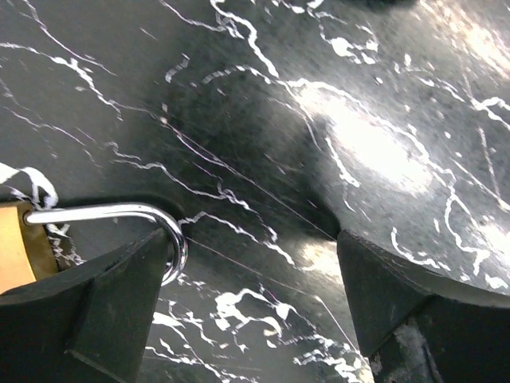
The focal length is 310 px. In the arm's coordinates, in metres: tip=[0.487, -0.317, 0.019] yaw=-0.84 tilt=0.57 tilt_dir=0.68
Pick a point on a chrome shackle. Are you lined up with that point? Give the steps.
Chrome shackle: at (119, 212)
Spot straight below the gripper: (252, 231)
Error right in the picture ≈ -0.061 m
Error up in the picture ≈ 0.011 m
Picture right, in the arm's axes = (cos(yaw), sin(yaw)) = (cos(-0.84), sin(-0.84)) = (0.667, -0.745)
Picture up, in the arm's axes = (-sin(yaw), cos(yaw)) = (0.745, 0.667)
Move = error right × picture right + error up × picture up = -0.061 × (0.667, -0.745) + 0.011 × (0.745, 0.667) = (-0.032, 0.053) m
New position = tip + move = (0.487, -0.317) + (-0.032, 0.053) = (0.455, -0.264) m
Distance to move = √((-0.032)² + 0.053²) = 0.062 m
Lined up (within 0.02 m)? 0.062 ≥ 0.02, so no
